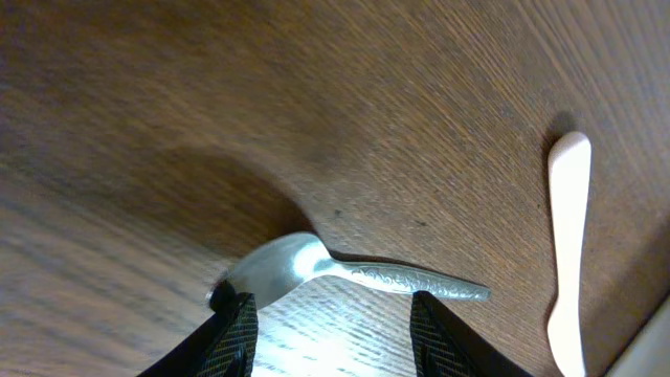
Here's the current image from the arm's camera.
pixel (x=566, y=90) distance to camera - 138 mm
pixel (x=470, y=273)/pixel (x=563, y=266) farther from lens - pixel (x=563, y=266)
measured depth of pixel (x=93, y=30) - 76 mm
